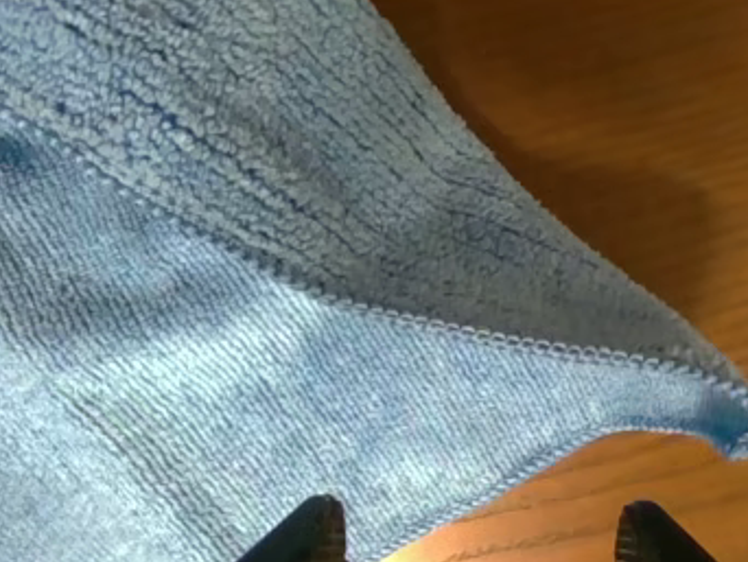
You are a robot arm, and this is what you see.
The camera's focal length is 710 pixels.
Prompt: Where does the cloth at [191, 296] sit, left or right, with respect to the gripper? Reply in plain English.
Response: To grasp the cloth at [191, 296], the jaws have to slide left.

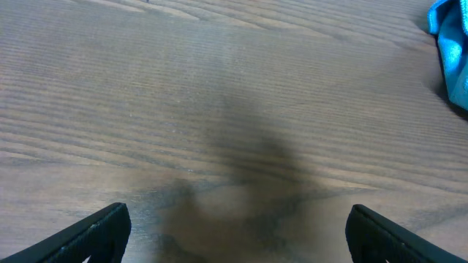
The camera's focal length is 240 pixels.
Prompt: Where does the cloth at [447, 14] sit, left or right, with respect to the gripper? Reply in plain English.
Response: To grasp the cloth at [447, 14], the jaws have to slide right.

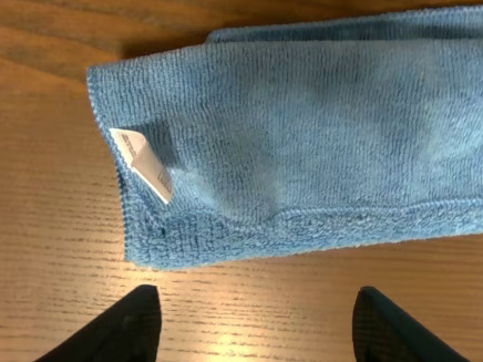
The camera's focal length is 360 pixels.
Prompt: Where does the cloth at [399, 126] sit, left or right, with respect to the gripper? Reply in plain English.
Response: To grasp the cloth at [399, 126], the jaws have to slide right.

